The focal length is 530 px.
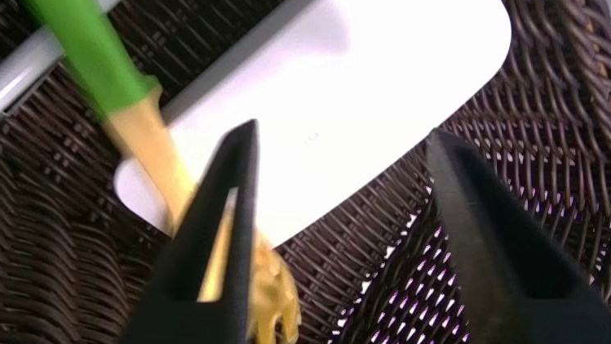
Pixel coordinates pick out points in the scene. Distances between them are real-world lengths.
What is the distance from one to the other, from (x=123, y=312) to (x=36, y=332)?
39 mm

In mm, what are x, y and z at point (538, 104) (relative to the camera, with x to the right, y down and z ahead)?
(92, -27, 208)

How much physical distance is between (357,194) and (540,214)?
0.087m

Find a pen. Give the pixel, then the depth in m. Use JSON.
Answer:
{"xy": [17, 71], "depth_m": 0.151}

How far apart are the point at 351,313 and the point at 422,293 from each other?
0.039m

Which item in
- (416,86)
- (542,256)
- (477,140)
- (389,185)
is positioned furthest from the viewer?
(389,185)

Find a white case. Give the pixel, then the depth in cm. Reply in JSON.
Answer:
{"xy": [351, 62], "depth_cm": 15.0}

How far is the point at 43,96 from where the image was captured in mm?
169

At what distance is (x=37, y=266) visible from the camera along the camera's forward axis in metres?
0.144

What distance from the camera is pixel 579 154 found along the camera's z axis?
220 millimetres

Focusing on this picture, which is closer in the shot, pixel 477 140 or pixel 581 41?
pixel 581 41

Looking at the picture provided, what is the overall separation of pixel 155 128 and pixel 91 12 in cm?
3.6

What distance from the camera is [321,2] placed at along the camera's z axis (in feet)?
0.458

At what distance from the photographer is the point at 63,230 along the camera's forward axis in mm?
169

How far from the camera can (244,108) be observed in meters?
0.149

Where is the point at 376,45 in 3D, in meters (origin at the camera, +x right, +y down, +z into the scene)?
(0.020, -0.036, 0.150)

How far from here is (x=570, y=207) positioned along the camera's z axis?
240 millimetres

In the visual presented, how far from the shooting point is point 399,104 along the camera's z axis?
0.163m

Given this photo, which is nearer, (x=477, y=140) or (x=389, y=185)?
(x=477, y=140)
